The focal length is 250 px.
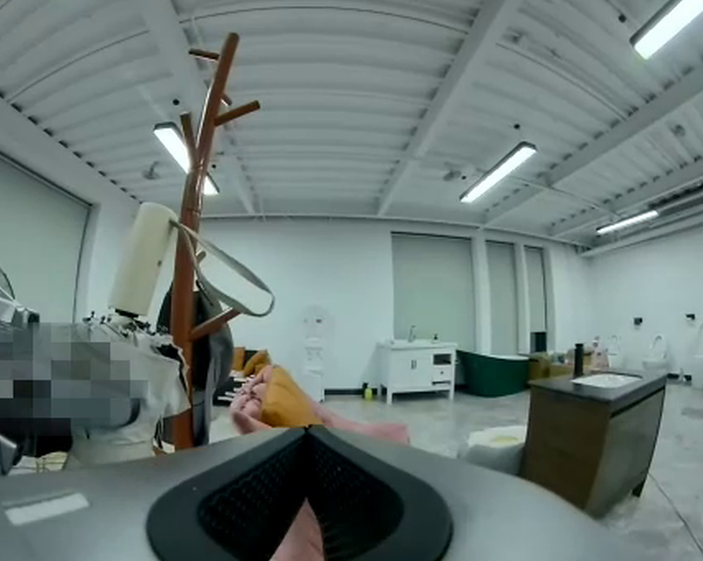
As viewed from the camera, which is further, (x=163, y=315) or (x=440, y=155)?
(x=440, y=155)

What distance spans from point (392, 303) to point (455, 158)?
203.2cm

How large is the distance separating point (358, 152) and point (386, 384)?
2757 millimetres

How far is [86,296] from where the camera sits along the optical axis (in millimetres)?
2104

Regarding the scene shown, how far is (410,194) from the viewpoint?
3.481m

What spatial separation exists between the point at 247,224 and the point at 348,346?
2310mm

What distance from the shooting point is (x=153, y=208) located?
0.160 metres

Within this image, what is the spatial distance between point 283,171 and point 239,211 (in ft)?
3.402

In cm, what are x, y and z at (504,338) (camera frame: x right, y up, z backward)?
(258.1, -90.5, -386.8)

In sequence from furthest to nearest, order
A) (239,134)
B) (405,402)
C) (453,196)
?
1. (453,196)
2. (405,402)
3. (239,134)

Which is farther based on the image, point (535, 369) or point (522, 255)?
point (522, 255)

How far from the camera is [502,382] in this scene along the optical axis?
10.157 ft

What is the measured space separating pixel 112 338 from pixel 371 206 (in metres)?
3.778

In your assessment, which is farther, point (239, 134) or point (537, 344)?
point (537, 344)

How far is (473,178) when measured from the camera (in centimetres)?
298.3

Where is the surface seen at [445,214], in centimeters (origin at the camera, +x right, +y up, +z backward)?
(147.7, 103.7, -386.2)

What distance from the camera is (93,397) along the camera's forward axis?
0.090 m

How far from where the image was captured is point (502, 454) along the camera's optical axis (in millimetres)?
1122

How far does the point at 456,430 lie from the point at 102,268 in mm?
4654

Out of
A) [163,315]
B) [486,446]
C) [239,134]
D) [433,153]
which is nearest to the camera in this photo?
[163,315]

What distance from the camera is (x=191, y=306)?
325 mm

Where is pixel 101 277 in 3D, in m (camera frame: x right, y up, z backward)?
(-3.320, 0.132, -2.368)

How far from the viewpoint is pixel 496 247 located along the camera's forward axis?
4164 millimetres
